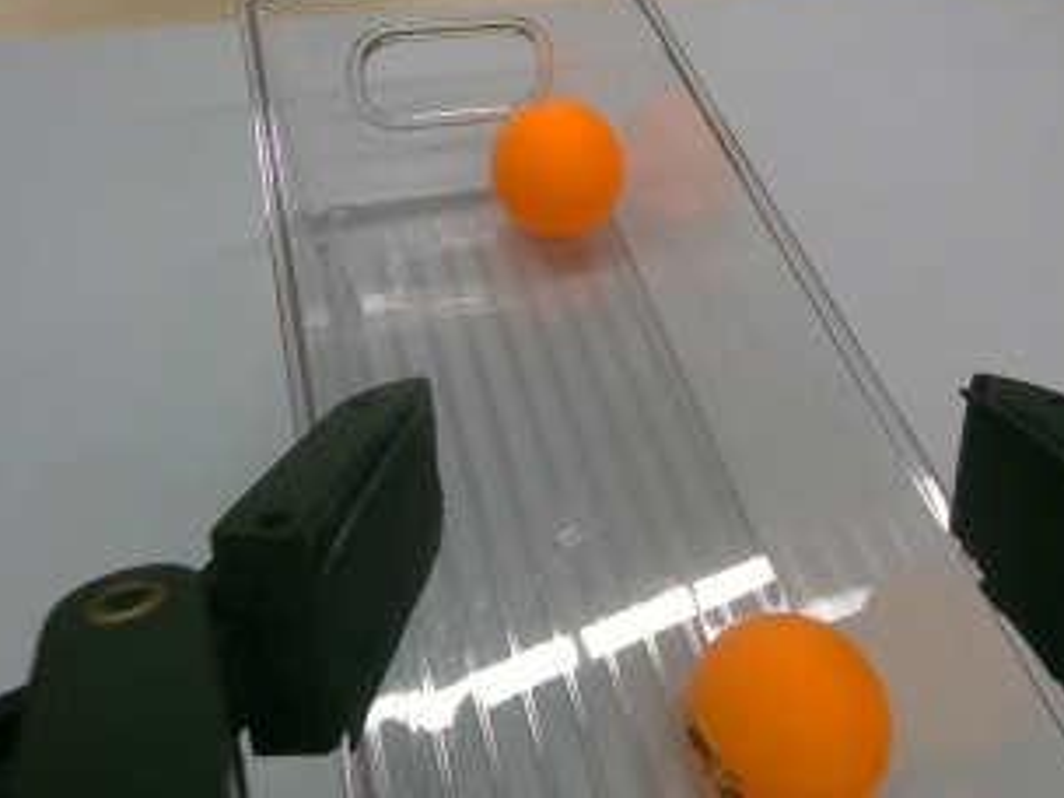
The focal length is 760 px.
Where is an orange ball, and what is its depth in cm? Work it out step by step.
Location: (558, 152)
Endpoints: (556, 99), (556, 236)
Size in the image = 236 - 99 = 137 px
Actual size ≈ 3.9 cm
Distance from the camera = focal length × actual size / size in the image = 760 × 3.9 / 137 = 21.6 cm
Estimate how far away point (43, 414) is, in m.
0.194
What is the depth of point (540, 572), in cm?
18.7
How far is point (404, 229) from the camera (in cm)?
23.8
